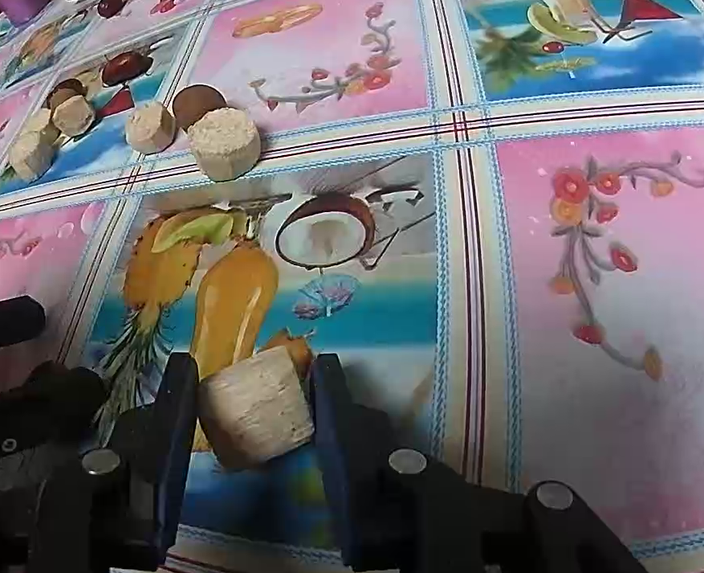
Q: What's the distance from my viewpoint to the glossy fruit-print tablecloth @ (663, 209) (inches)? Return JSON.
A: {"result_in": 5.1}
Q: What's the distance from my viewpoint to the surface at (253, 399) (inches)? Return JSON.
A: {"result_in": 4.4}
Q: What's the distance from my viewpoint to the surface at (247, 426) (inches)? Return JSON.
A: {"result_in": 4.4}
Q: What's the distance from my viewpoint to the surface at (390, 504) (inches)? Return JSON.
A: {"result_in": 3.0}
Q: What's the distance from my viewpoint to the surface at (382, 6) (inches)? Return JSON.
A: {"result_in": 8.7}
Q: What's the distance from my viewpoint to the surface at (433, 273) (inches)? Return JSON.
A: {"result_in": 5.6}
